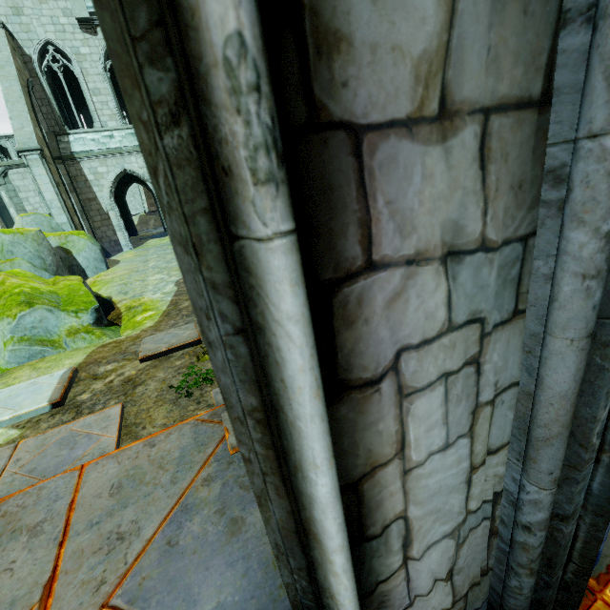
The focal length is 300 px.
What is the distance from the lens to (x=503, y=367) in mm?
786

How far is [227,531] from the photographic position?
213cm

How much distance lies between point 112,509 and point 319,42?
3223 millimetres

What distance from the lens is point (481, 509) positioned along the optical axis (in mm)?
988

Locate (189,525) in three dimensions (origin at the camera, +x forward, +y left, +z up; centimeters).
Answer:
(221, 84, -160)

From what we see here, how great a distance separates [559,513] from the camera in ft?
3.49

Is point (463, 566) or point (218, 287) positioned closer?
point (218, 287)

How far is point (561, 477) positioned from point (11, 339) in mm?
8588

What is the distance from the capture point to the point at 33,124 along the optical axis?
14.4 meters

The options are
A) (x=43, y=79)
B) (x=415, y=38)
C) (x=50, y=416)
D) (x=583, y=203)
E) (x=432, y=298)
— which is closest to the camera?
(x=415, y=38)

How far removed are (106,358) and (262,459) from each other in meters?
6.05

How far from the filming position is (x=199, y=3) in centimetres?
31

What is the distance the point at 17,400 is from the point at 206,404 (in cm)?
292

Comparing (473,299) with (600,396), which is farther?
(600,396)

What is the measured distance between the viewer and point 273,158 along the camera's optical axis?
0.35m

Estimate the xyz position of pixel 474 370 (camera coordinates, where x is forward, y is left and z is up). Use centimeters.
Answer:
(73, -41, -16)

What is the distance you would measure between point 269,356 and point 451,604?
127 centimetres

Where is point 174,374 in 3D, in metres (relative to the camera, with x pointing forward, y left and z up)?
(4.57, 1.95, -1.04)

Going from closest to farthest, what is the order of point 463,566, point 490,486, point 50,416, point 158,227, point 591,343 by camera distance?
point 591,343, point 490,486, point 463,566, point 50,416, point 158,227

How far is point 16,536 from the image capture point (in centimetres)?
235

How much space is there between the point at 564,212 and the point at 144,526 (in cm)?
300

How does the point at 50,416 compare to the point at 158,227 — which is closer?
the point at 50,416

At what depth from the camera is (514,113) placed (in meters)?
0.55
